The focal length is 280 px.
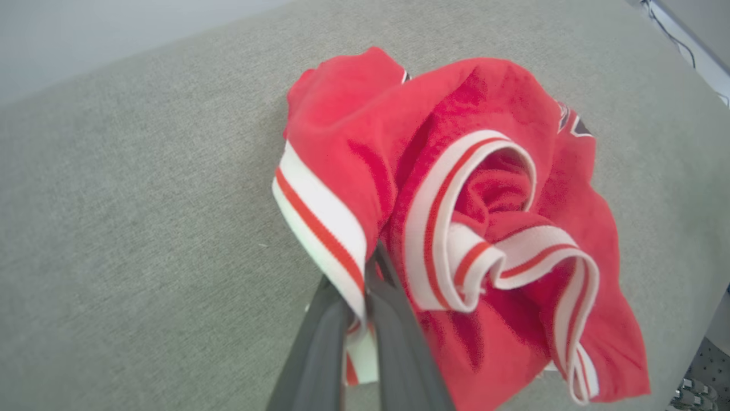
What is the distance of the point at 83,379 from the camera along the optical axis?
0.129 m

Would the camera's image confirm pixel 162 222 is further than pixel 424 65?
No

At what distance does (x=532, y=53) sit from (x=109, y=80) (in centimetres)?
36.9

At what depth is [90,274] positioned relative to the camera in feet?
0.476

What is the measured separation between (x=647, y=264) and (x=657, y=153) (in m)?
0.128

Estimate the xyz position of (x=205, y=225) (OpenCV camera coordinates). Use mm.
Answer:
(-93, 16, 162)

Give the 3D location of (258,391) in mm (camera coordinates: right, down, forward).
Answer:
(-54, 99, 141)

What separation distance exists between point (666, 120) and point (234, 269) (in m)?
0.458

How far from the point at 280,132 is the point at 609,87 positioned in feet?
1.120

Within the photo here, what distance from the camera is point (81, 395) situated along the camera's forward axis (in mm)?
127

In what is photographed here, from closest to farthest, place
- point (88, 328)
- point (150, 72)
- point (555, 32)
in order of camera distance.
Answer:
1. point (88, 328)
2. point (150, 72)
3. point (555, 32)

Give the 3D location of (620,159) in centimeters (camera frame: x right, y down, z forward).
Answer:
(24.0, -3.6, 25.3)

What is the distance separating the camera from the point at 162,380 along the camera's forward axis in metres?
0.135

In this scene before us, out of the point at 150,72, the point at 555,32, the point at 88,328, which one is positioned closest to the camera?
the point at 88,328

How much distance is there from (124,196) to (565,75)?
0.384 meters

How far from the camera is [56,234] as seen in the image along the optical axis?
0.150m

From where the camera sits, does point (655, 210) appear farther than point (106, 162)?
Yes

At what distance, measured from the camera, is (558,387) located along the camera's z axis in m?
0.177

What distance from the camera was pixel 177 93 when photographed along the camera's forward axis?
194 mm

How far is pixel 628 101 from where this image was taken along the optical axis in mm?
287

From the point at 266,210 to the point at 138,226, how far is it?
7.2cm

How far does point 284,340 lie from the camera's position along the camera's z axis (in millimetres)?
150

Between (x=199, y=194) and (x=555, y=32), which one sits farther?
(x=555, y=32)
